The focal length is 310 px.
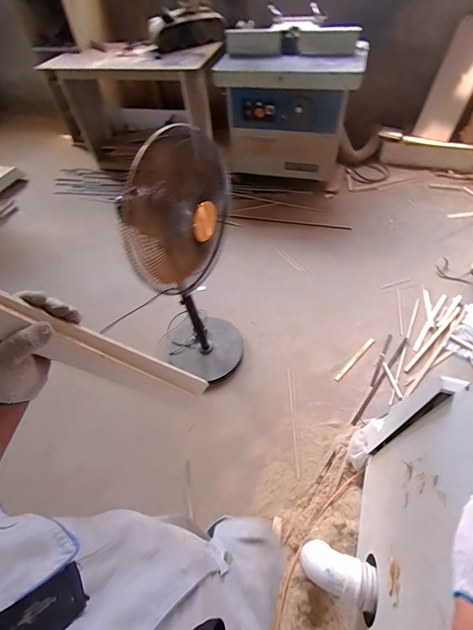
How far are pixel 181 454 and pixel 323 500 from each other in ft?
2.298

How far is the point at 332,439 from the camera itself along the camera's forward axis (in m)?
1.515

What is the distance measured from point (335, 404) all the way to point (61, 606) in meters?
1.573

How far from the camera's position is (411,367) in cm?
168.0

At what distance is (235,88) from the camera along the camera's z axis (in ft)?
6.730

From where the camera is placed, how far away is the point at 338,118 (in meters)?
2.248

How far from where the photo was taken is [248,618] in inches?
20.29

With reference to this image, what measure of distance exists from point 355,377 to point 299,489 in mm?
654

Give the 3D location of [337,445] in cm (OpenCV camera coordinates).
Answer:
(49.1, 63.9, 149.4)

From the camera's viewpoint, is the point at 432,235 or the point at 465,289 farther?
the point at 432,235

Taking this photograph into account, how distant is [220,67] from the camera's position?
1984 mm

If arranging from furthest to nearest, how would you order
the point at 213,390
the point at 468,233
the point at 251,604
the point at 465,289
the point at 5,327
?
1. the point at 468,233
2. the point at 465,289
3. the point at 213,390
4. the point at 251,604
5. the point at 5,327

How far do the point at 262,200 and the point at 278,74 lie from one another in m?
0.982

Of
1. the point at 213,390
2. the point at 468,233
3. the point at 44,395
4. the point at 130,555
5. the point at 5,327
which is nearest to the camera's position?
the point at 130,555

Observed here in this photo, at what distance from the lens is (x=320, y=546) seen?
1.096 m

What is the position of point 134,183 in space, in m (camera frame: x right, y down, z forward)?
(-0.333, -0.429, 0.996)

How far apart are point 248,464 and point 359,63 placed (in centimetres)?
244.1

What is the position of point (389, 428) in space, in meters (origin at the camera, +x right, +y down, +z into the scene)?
(0.530, 0.393, 1.063)

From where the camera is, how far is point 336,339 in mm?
1832

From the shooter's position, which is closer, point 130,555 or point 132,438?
point 130,555

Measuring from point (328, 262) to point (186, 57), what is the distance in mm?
1722

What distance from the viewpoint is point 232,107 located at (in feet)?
7.331

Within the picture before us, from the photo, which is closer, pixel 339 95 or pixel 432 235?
pixel 339 95
